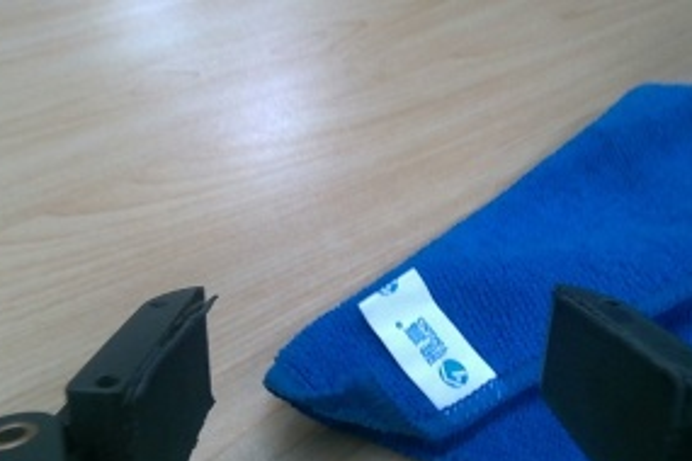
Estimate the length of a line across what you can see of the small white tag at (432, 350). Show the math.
Actual span ~ 3.5 cm
Opposite edges: (384, 287), (467, 395)
Span in pixels = sqrt((467 - 384)**2 + (395 - 287)**2) = 136 px
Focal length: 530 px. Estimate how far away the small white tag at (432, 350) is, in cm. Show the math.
Distance = focal length * actual span / span in pixels = 530 * 3.5 / 136 = 13.6 cm
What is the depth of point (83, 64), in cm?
23.1
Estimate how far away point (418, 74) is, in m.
0.25
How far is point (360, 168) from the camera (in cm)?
20.2
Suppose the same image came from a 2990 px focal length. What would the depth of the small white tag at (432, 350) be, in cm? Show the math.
Distance = focal length * actual span / span in pixels = 2990 * 3.5 / 136 = 76.9 cm
